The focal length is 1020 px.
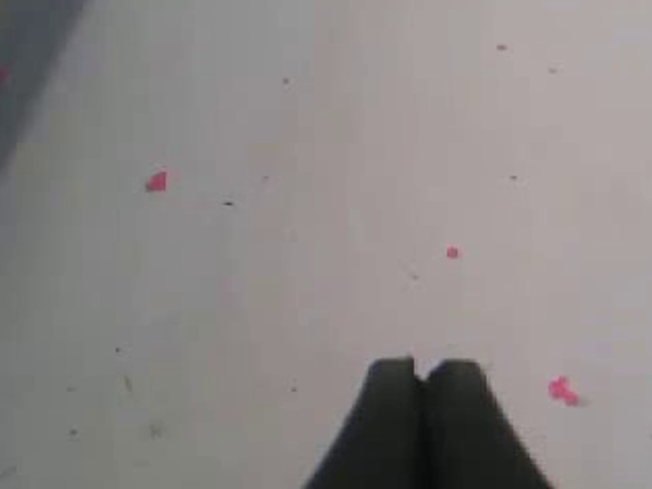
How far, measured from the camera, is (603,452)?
258 mm

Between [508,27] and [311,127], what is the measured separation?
0.09 meters

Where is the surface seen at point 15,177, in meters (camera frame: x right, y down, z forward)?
(-0.097, -0.022, 0.330)

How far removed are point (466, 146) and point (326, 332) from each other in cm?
8.7

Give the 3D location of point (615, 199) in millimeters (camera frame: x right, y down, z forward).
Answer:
(91, -14, 313)

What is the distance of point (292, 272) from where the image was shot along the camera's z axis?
11.80 inches

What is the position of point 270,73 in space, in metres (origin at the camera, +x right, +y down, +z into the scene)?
(-0.020, -0.060, 0.360)

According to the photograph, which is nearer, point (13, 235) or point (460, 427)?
point (460, 427)

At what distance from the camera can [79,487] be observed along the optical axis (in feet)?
0.85

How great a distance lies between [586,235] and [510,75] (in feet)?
0.25

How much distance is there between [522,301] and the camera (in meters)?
0.29

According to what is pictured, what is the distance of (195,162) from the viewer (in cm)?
33.1

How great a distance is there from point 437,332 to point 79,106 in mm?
150

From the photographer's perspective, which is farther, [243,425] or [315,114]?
[315,114]

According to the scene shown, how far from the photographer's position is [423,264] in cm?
29.9

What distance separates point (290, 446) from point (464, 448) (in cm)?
17.3

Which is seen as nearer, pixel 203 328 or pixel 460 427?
pixel 460 427

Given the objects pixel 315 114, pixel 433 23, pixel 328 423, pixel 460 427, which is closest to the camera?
pixel 460 427

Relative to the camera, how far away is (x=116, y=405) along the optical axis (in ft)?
0.90

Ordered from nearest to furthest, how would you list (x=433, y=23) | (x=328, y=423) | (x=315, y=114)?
(x=328, y=423)
(x=315, y=114)
(x=433, y=23)

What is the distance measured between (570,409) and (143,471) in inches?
4.28

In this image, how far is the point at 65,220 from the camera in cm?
31.7

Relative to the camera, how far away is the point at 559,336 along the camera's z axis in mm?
281
